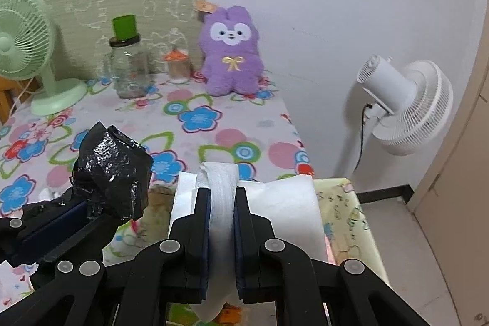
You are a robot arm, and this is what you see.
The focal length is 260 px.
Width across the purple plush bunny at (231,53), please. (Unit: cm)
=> About 13.0 centimetres.
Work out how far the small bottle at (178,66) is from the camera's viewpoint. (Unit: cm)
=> Roughly 58.7 centimetres from the viewpoint.
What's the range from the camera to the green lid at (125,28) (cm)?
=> Looks like 47.8 centimetres.
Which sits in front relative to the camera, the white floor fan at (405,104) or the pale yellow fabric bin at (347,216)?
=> The pale yellow fabric bin, I think.
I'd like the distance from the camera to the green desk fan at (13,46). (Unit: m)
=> Looks like 0.374 metres.
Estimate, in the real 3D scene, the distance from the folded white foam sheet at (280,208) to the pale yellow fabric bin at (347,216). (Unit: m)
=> About 0.122 metres apart.
